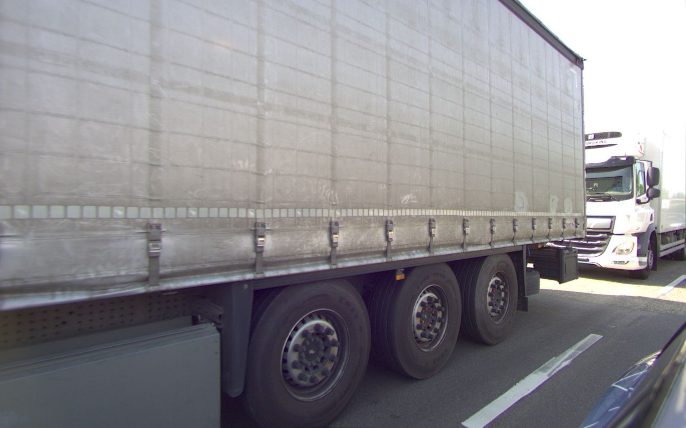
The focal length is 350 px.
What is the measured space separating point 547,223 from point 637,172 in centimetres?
495

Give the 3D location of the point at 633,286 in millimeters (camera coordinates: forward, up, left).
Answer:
(7534, -1561, -6267)

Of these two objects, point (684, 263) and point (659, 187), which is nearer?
point (659, 187)

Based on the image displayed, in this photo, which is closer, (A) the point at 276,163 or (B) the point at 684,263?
(A) the point at 276,163

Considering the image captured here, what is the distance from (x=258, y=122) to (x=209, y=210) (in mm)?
575

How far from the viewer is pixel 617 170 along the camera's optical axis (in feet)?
30.7

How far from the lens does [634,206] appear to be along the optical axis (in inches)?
308

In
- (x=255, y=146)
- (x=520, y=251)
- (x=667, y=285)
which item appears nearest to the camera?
(x=255, y=146)

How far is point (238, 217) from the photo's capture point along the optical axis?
204 cm

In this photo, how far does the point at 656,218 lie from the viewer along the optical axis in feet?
29.1

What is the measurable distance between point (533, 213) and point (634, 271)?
6.44 meters

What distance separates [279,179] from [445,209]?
5.40 ft

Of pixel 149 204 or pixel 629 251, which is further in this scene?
pixel 629 251

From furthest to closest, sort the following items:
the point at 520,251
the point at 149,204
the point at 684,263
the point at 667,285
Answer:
the point at 684,263 → the point at 667,285 → the point at 520,251 → the point at 149,204

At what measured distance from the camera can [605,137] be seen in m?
9.04

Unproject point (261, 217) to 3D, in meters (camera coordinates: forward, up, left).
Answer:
(2.09, -0.04, 0.46)

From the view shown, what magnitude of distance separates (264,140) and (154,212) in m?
0.74

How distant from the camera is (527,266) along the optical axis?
5.46 metres

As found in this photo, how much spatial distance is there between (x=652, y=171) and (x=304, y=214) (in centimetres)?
1064

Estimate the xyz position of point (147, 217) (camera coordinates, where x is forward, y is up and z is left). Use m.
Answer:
(1.71, -0.04, 0.92)

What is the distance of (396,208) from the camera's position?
2693mm

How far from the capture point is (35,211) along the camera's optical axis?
1353 millimetres

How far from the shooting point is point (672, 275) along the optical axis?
29.2 feet
